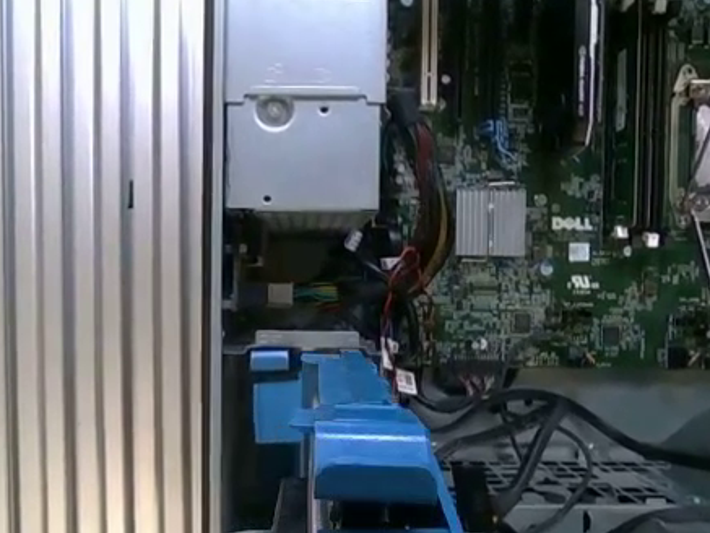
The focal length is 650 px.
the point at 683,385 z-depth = 44 cm
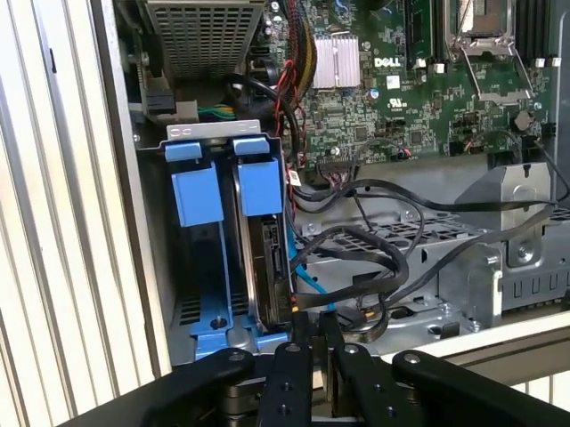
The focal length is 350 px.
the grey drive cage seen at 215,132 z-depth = 17 cm
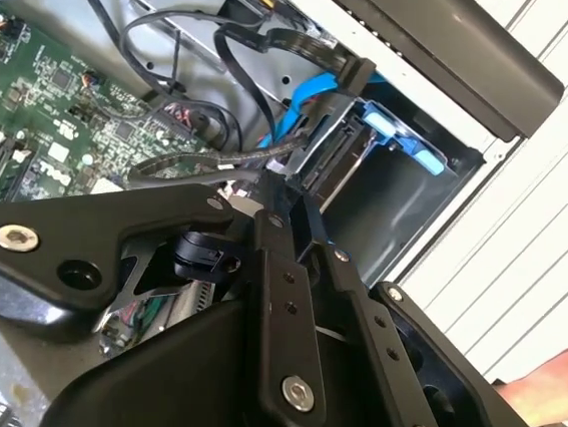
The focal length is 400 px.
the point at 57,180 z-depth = 32 cm
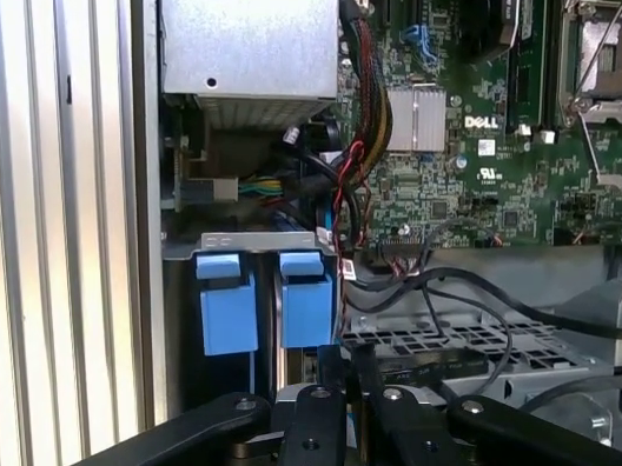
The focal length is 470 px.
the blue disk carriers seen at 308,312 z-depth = 19 cm
